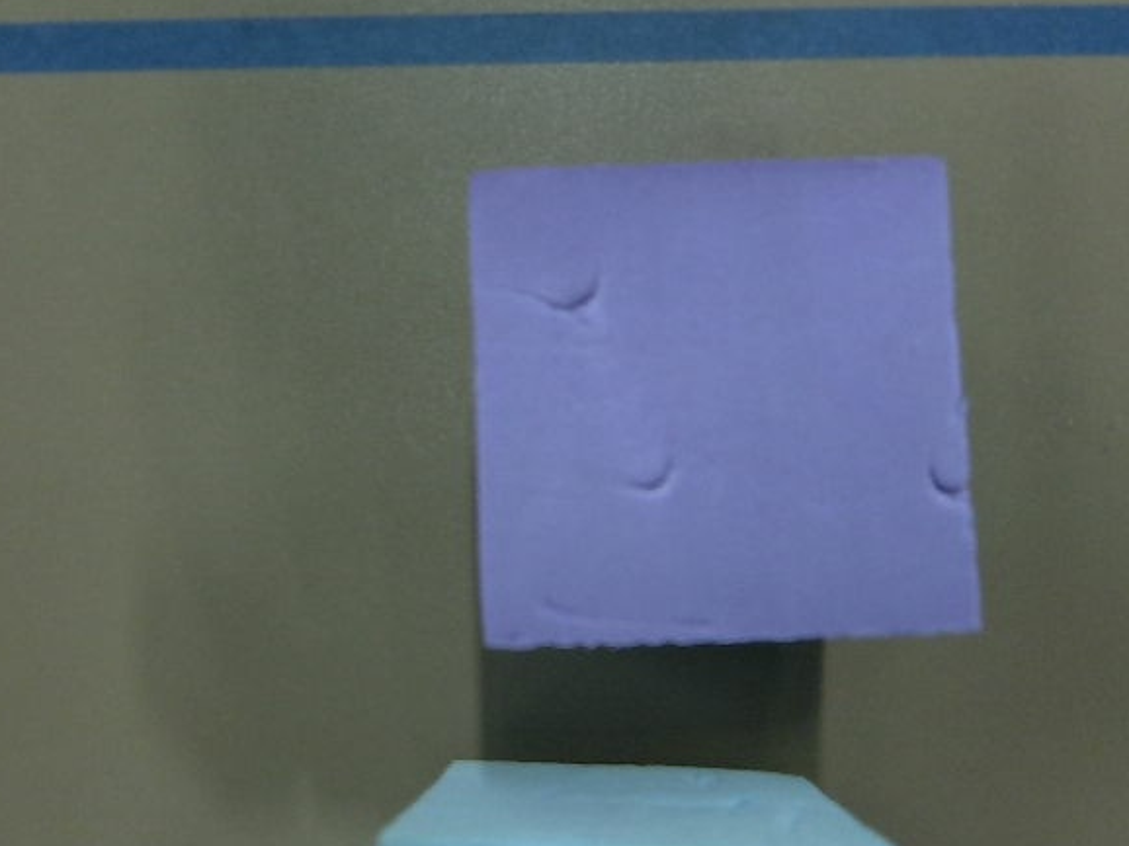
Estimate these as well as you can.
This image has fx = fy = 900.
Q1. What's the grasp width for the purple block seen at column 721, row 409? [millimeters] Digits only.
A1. 60

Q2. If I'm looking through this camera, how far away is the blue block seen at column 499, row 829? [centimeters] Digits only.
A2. 11.0

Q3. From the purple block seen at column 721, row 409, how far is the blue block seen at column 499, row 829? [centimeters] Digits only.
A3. 5.8

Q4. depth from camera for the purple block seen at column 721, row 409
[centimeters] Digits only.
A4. 11.2

